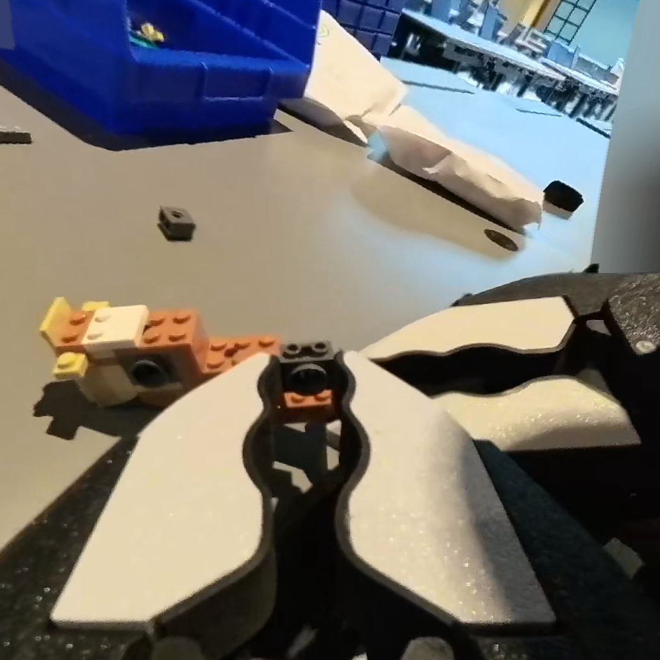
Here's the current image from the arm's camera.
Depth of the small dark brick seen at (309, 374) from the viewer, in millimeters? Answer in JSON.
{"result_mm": 134}

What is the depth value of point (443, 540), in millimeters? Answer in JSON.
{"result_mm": 70}

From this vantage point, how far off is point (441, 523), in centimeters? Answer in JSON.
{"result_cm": 7.3}

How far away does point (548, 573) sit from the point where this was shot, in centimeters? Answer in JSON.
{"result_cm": 6.6}

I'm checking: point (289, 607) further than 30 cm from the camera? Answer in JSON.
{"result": false}

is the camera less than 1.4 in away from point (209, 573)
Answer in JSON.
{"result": false}

